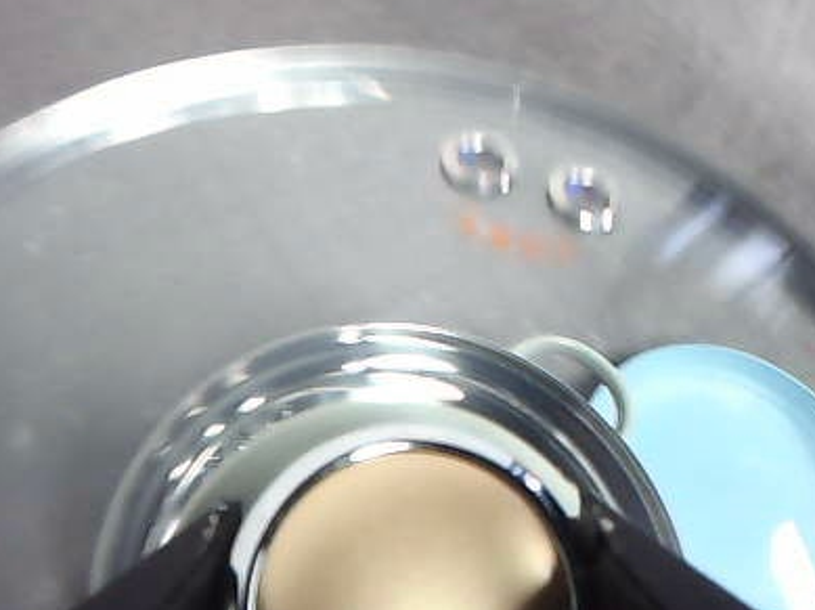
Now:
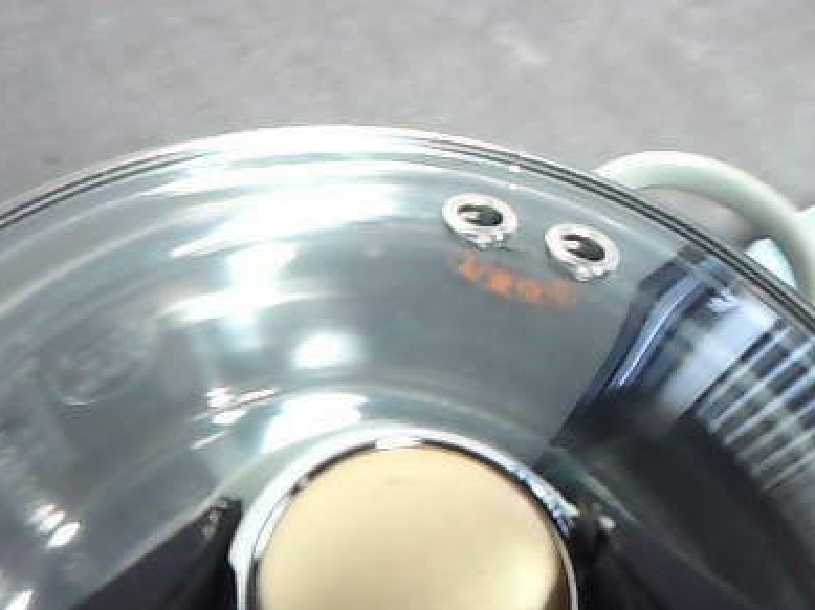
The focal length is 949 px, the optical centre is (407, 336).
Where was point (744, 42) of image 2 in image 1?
[629, 231]
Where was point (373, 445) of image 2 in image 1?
moved
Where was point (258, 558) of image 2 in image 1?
moved
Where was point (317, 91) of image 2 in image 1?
[350, 243]
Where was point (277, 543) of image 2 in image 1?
moved
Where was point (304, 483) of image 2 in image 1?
moved
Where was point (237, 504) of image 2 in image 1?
on the gripper
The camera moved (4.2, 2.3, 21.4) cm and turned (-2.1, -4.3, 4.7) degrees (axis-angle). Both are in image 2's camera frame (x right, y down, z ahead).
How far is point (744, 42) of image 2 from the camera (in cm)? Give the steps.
Match in image 1: (629, 231)
Lens distortion: small
With the camera's turn undone = (629, 231) rotated by (2.1, 4.3, -4.7) degrees = (696, 172)
Disparity in y = 172 - 42 = 130 px
Pixels from centre = 172 - 336 = -164 px
Depth = (focal length × move down - pixels from centre × move ahead) / disparity = (949 × 2.3 - (-164) × 21.4) / 130 = (2182.7 - (-3509.6)) / 130 = 5692.3 / 130 = 43.8 cm
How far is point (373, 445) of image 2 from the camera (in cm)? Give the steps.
Match in image 1: it moved, so can't triangulate
Estimated depth ≈ 11.2 cm
